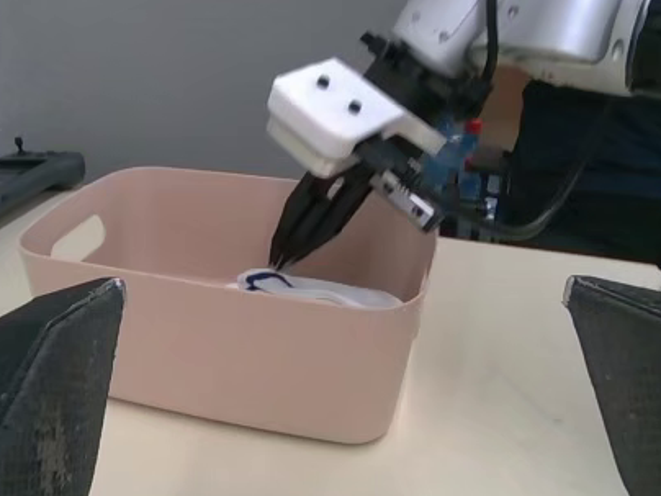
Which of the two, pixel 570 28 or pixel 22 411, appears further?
pixel 570 28

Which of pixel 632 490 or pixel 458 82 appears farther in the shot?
pixel 458 82

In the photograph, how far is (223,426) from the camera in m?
0.365

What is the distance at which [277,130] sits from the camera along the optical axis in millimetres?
307

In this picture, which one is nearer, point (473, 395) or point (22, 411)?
point (22, 411)

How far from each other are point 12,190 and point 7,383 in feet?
2.005

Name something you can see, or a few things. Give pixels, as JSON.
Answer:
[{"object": "white sock", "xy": [331, 293]}]

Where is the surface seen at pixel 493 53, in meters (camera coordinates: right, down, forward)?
(0.080, -0.096, 0.320)

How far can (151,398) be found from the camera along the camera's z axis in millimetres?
362

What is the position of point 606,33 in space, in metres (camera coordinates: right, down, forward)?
(0.127, -0.099, 0.301)

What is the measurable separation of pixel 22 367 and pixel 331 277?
408 millimetres

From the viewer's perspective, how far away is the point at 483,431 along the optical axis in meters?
0.375

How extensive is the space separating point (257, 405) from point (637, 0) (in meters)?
0.269

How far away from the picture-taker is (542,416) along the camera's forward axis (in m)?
0.389

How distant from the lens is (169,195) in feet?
1.566

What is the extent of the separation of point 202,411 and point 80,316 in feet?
0.966

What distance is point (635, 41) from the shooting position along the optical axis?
297 millimetres

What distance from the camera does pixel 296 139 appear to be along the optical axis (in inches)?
11.92
